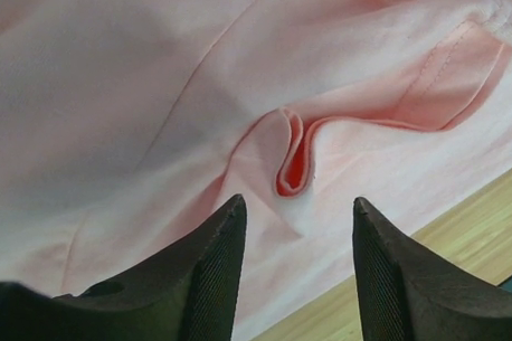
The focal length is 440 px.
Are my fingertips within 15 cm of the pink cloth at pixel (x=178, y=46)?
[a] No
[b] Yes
b
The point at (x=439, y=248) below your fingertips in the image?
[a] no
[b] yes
b
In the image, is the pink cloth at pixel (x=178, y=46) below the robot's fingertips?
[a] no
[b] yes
a
